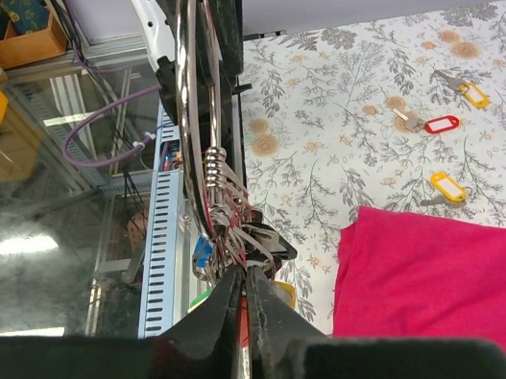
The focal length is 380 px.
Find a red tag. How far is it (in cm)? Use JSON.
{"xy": [439, 125], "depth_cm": 51.0}
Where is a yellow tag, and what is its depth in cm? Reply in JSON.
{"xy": [441, 181], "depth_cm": 46.6}
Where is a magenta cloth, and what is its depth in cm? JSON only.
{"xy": [420, 275], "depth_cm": 39.2}
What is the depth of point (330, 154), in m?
0.51
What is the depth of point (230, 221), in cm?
15.9
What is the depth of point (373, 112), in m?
0.54
